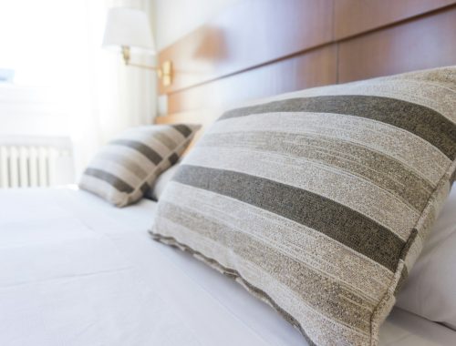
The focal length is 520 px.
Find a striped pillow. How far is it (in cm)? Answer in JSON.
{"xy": [135, 161], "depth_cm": 162.8}
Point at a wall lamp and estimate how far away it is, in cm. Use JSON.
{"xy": [133, 39], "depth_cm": 215.7}
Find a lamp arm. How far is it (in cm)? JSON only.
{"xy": [160, 70], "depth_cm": 242.8}
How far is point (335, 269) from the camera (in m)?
0.861
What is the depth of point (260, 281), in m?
0.933
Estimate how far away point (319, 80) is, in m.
1.468
